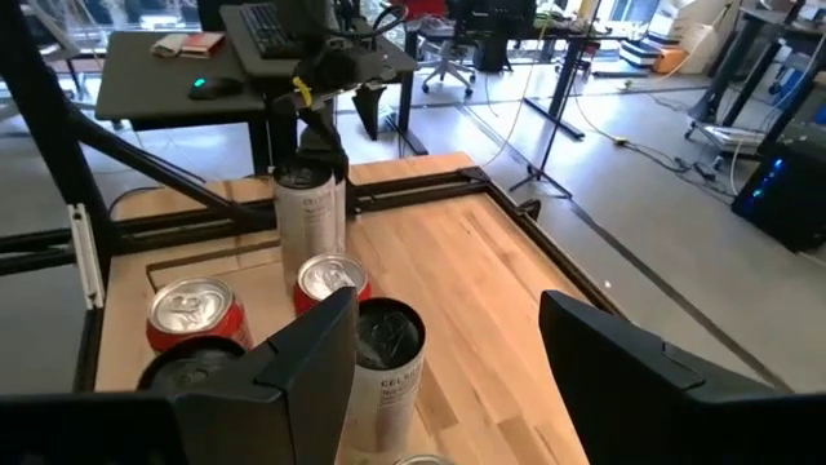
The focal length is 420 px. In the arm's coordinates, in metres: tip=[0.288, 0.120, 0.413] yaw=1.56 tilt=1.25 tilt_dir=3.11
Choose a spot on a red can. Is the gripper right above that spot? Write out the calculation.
Red can: pixel (196, 310)
Where the gripper would land: below the image
Error right in the image ≈ -0.158 m
Error up in the image ≈ 0.121 m
Image right, in the arm's axes = (cos(yaw), sin(yaw)) = (cos(1.56), sin(1.56)) = (0.011, 1.000)
Image up, in the arm's axes = (-sin(yaw), cos(yaw)) = (-1.000, 0.011)
Move = error right × image right + error up × image up = -0.158 × (0.011, 1.000) + 0.121 × (-1.000, 0.011) = (-0.123, -0.157) m
Target = tip + move = (0.288, 0.120) + (-0.123, -0.157) = (0.165, -0.037) m
Distance to move = √((-0.123)² + (-0.157)²) = 0.199 m
Lined up (within 0.02 m)? 0.199 ≥ 0.02, so no
